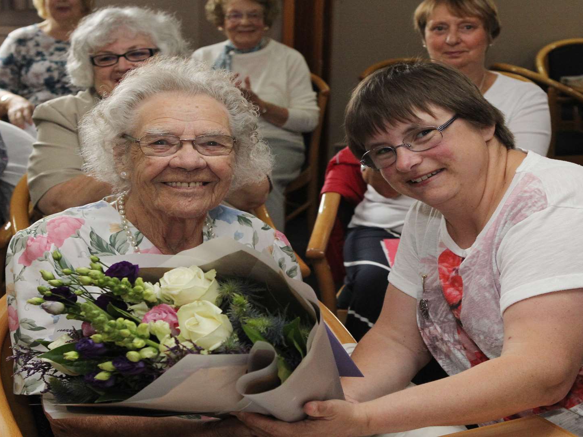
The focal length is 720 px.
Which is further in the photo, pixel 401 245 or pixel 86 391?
pixel 401 245

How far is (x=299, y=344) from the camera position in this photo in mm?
919

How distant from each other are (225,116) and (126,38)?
92 centimetres

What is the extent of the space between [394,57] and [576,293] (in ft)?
13.1

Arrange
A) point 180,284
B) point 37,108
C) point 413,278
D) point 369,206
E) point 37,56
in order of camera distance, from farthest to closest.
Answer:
point 37,56
point 369,206
point 37,108
point 413,278
point 180,284

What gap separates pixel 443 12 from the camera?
8.70 feet

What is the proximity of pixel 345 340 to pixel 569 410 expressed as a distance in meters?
0.45

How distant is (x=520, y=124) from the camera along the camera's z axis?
2470 millimetres

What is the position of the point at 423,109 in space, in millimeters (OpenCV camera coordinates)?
(231, -191, 1259)

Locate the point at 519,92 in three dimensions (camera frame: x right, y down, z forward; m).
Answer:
(0.80, -0.44, 2.53)

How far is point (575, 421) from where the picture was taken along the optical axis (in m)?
1.23

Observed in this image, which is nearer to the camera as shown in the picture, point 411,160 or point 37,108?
point 411,160

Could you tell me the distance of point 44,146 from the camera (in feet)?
6.78

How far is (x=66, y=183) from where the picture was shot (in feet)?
6.44

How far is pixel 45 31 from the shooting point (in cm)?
321

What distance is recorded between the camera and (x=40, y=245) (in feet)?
4.42

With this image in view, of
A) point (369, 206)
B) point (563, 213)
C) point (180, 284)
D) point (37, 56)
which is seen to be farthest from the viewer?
point (37, 56)

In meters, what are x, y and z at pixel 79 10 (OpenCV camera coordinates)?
(-0.94, -0.93, 3.24)

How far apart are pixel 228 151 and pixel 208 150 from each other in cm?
5

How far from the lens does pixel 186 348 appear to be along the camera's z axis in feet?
2.84

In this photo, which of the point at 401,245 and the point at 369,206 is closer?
the point at 401,245

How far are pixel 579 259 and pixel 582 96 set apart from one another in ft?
11.9

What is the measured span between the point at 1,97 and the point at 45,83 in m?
0.21
